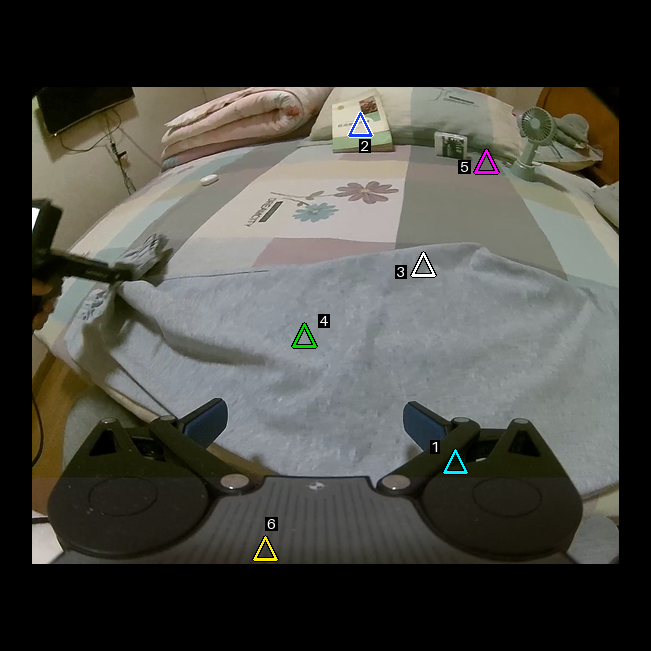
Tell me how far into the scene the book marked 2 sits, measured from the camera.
Around 592 mm

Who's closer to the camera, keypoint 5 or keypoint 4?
Keypoint 4

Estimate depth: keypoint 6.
Around 37 mm

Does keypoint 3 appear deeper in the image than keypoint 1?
Yes

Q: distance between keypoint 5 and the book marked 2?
Around 364 mm

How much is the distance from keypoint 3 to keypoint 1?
Around 240 mm

